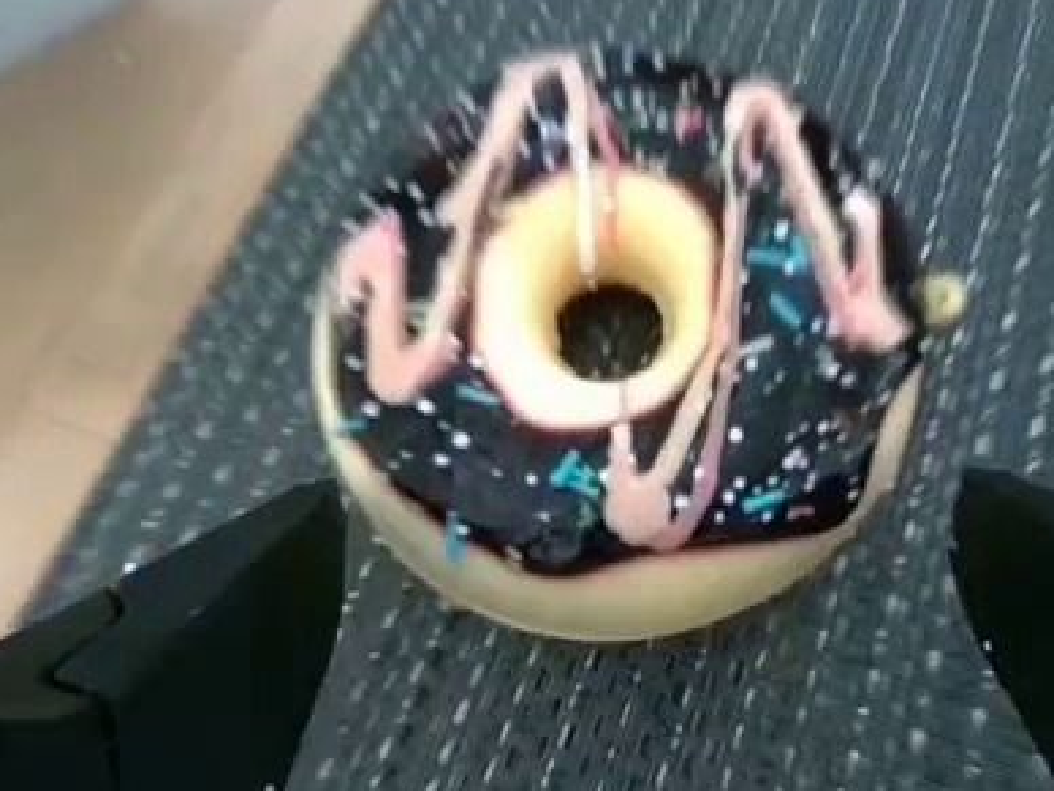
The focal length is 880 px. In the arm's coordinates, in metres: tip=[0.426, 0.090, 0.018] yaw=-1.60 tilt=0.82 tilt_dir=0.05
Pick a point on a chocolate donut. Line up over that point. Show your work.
Chocolate donut: at (620, 346)
Going straight down, the gripper lands at: (643, 497)
Gap right in the picture ≈ -0.002 m
Gap up in the picture ≈ 0.030 m
Picture right, in the arm's axes = (cos(yaw), sin(yaw)) = (cos(-1.60), sin(-1.60)) = (-0.029, -1.000)
Picture up, in the arm's axes = (-sin(yaw), cos(yaw)) = (1.000, -0.029)
Move = gap right × picture right + gap up × picture up = -0.002 × (-0.029, -1.000) + 0.030 × (1.000, -0.029) = (0.030, 0.001) m
Goal = tip + move = (0.426, 0.090) + (0.030, 0.001) = (0.456, 0.091) m
Length of the move = √(0.030² + 0.001²) = 0.030 m
Lined up before moving (within 0.02 m)? 0.030 ≥ 0.02, so no
